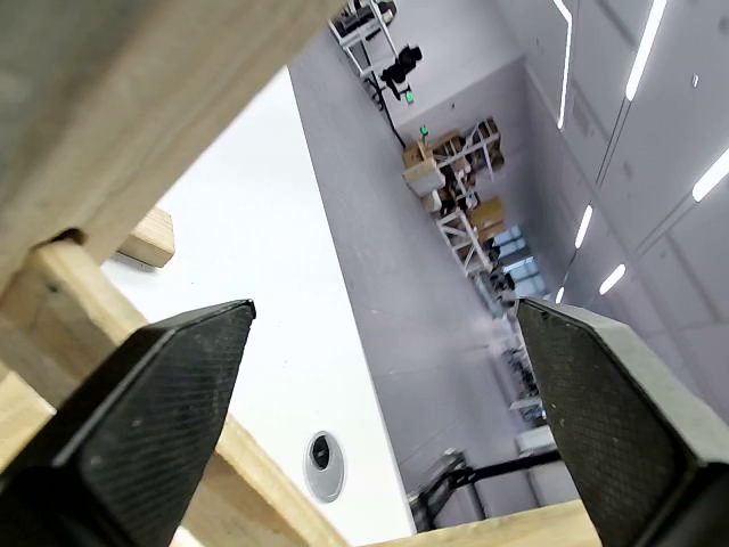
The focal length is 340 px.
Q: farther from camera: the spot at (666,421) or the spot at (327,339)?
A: The spot at (327,339)
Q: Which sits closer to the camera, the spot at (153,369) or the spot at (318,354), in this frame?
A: The spot at (153,369)
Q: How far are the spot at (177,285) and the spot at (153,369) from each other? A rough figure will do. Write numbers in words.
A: Two hundred twelve millimetres
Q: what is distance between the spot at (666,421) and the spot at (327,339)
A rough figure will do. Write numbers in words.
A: Three hundred fifty millimetres
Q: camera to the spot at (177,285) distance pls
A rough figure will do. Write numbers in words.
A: Two hundred forty-four millimetres
